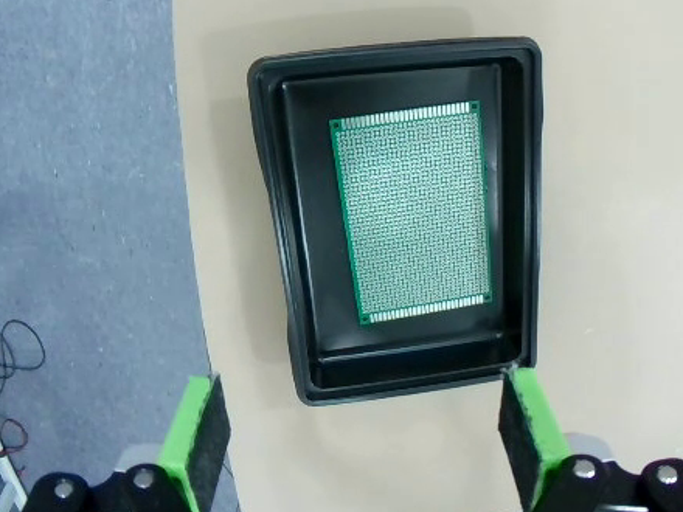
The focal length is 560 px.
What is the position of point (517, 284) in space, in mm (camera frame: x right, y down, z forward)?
(96, 17, 296)

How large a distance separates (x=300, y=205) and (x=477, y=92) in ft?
0.360

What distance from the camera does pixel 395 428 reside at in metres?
0.357

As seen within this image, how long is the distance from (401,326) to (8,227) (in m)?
1.185

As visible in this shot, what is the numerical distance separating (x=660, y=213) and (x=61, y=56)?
1.151 m

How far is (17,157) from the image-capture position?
110.7cm

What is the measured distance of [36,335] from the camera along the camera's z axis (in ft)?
4.198

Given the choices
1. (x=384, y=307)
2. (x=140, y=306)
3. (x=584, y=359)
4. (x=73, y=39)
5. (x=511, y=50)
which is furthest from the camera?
(x=140, y=306)

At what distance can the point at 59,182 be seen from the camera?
113.8cm

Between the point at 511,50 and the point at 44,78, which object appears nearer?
the point at 511,50

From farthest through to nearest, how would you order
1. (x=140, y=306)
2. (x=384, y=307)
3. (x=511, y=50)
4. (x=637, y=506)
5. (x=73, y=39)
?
(x=140, y=306) > (x=73, y=39) > (x=384, y=307) > (x=511, y=50) > (x=637, y=506)

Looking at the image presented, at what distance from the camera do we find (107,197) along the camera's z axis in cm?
116.3

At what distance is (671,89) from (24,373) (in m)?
1.539

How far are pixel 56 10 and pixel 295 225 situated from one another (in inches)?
41.43

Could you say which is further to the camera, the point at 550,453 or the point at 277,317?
the point at 277,317

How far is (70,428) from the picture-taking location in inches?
55.31

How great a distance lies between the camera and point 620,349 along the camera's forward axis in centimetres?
34.9

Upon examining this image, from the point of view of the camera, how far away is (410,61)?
0.241 metres

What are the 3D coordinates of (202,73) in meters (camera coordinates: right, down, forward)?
(-0.071, -0.091, 0.266)

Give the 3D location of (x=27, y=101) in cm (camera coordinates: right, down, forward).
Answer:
(-69.7, -32.7, 106.3)

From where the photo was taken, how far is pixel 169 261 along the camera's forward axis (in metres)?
1.231

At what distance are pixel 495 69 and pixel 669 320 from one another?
0.729ft

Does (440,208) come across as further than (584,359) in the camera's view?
No
